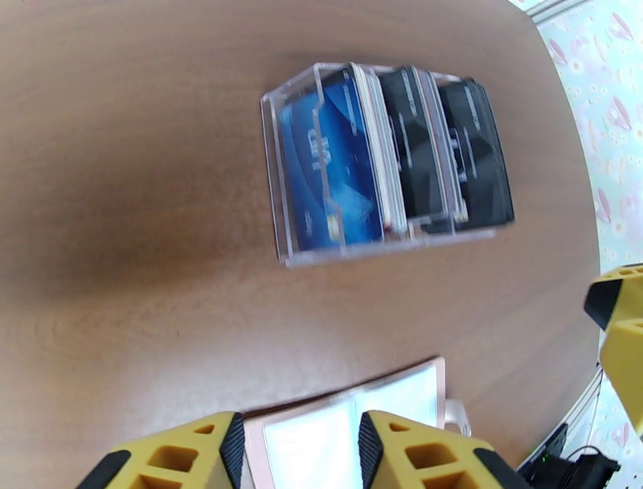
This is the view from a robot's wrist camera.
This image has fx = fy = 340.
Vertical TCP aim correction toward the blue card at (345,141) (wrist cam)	Up
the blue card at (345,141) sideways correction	Right: 17 mm
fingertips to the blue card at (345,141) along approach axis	108 mm
